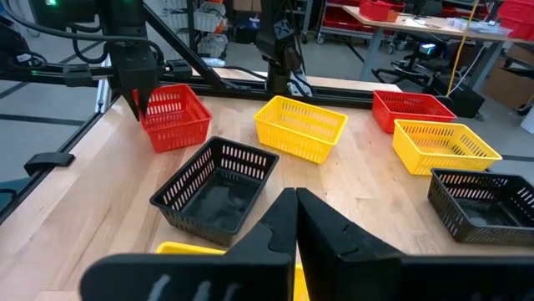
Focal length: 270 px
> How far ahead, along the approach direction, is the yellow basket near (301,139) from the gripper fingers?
33.4 cm.
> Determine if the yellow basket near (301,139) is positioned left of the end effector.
No.
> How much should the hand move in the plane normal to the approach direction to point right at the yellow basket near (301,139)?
4.3 cm right; 8.3 cm down.
